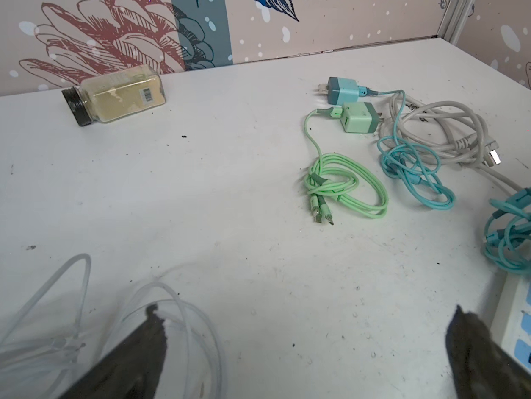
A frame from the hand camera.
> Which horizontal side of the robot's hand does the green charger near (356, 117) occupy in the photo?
right
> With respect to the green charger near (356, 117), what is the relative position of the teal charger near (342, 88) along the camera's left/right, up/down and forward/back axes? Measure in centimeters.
left: 1.3 / up: 4.8 / forward: 4.6
